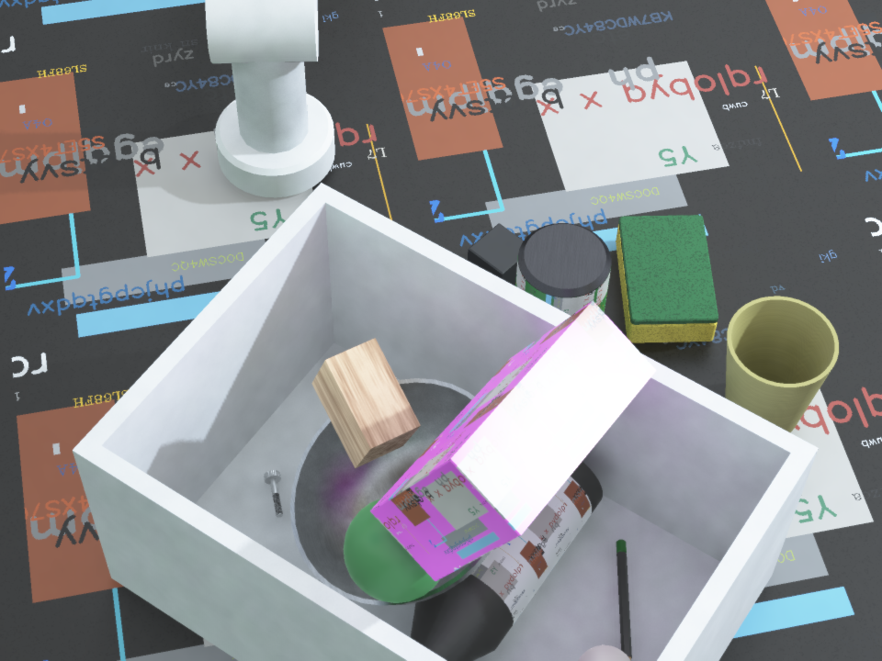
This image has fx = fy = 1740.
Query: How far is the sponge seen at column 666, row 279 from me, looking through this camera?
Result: 1324 millimetres
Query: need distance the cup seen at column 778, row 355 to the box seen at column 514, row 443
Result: 360 millimetres
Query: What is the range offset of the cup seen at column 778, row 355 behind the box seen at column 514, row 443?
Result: 290 millimetres
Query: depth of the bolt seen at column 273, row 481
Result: 1238 millimetres
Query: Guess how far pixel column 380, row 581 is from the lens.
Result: 1061 millimetres
